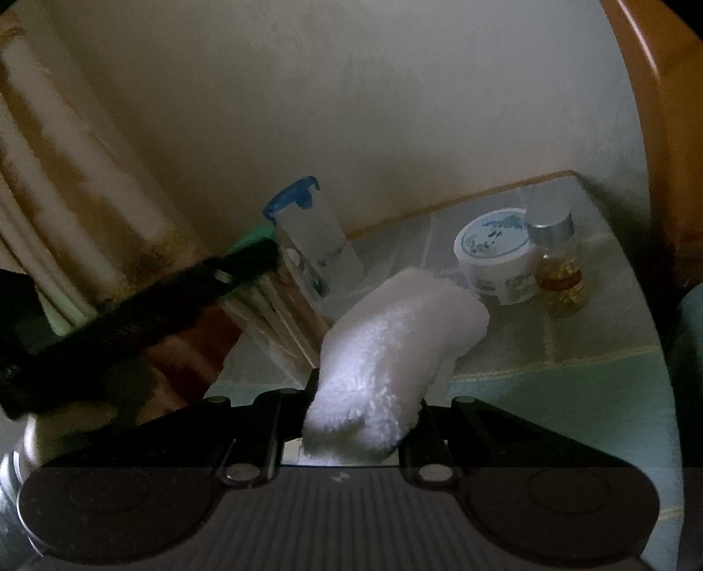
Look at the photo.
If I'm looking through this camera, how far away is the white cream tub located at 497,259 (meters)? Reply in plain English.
The camera is 0.271 metres from the white cream tub located at 497,259.

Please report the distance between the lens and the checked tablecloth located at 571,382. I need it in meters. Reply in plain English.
Maybe 0.205 metres.

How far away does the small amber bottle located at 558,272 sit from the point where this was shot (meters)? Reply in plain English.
It's about 0.227 metres away.

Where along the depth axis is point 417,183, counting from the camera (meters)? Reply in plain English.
Looks like 0.518 metres.

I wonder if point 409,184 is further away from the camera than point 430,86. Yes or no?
yes

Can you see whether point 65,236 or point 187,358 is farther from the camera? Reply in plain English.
Point 187,358 is farther.

